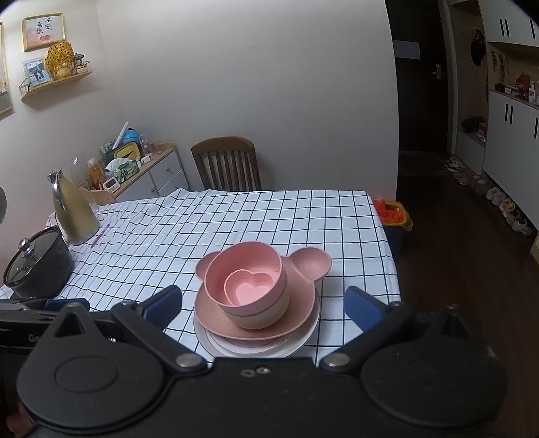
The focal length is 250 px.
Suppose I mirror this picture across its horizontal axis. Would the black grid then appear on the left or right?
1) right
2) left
2
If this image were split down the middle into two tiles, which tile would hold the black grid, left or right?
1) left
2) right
1
